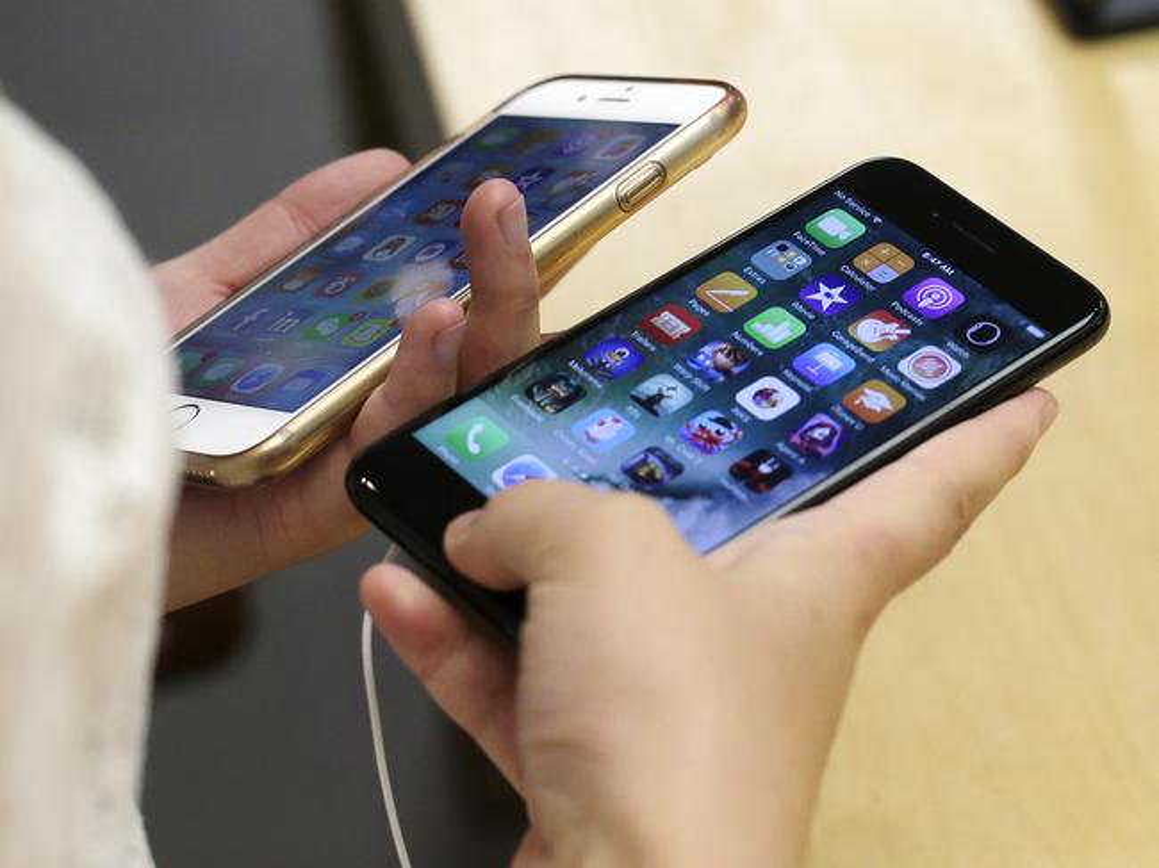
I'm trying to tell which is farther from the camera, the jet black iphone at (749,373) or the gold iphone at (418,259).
gold iphone
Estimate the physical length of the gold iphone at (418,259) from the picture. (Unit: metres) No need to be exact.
0.14
